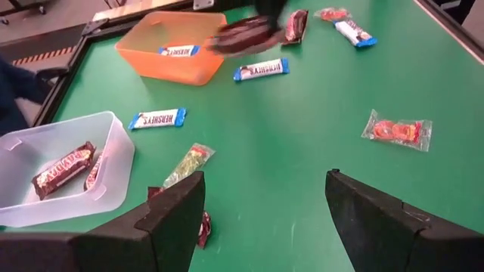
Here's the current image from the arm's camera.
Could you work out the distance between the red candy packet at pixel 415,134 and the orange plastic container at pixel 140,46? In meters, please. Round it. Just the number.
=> 0.49
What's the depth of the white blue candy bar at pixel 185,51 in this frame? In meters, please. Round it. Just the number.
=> 0.48
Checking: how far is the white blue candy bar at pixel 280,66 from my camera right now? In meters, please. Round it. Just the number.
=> 0.41
